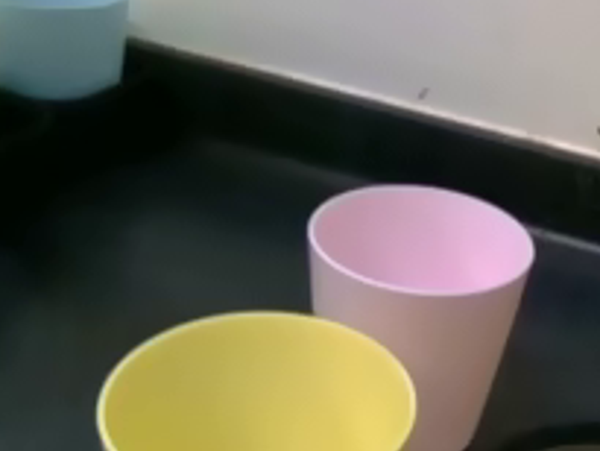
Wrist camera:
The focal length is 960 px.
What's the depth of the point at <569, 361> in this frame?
40.4 cm
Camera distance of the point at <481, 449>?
35.4 cm
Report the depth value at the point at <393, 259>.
35.7 cm
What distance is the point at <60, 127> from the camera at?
50.5 cm
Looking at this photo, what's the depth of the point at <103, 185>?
52.9 cm
